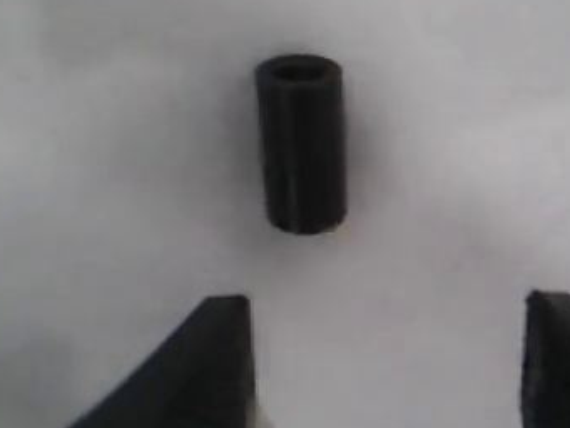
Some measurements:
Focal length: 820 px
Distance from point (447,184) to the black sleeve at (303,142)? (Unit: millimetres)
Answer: 52mm
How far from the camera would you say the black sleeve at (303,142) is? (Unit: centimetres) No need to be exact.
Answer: 17cm
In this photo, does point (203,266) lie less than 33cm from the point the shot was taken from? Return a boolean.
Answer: True
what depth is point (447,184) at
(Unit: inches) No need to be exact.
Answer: 8in
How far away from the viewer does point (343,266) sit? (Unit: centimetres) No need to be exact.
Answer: 21cm
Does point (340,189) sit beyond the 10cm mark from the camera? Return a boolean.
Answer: True
